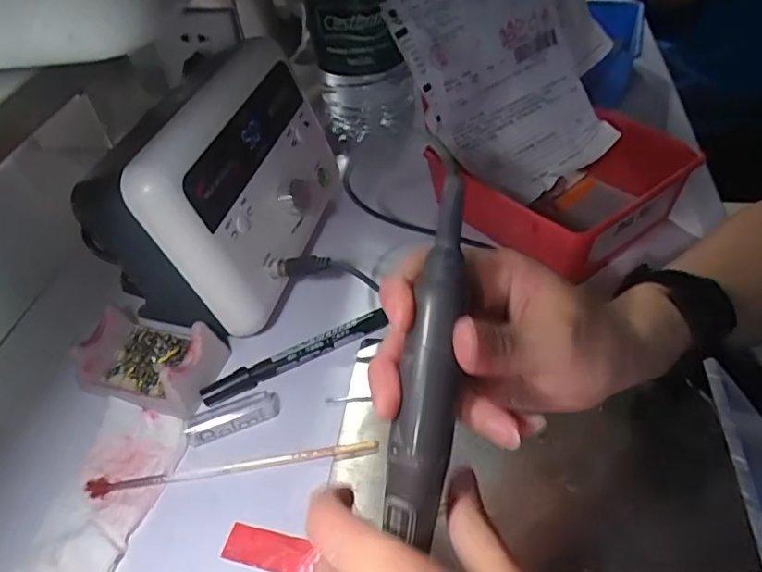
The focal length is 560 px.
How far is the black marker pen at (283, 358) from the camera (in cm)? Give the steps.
Edges: (202, 398), (386, 314)
Physical span across the view ≈ 14.8 cm
Span in the image = √((386 - 202)² + (398 - 314)²) = 202 px
Distance from the camera = focal length × physical span / span in the image = 560 × 14.8 / 202 = 41.0 cm
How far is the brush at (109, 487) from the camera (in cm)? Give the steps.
Edges: (84, 491), (379, 444)
Physical span across the view ≈ 19.2 cm
Span in the image = √((379 - 84)² + (491 - 444)²) = 299 px
Distance from the camera = focal length × physical span / span in the image = 560 × 19.2 / 299 = 36.0 cm
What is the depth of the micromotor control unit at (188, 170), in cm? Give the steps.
Edges: (125, 290), (314, 112)
Physical span across the view ≈ 21.7 cm
Span in the image = √((314 - 125)² + (290 - 112)²) = 260 px
Distance from the camera = focal length × physical span / span in the image = 560 × 21.7 / 260 = 46.7 cm
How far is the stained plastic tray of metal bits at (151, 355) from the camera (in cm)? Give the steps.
Edges: (79, 343), (216, 378)
Physical span across the view ≈ 10.4 cm
Span in the image = √((216 - 79)² + (378 - 343)²) = 141 px
Distance from the camera = focal length × physical span / span in the image = 560 × 10.4 / 141 = 41.3 cm
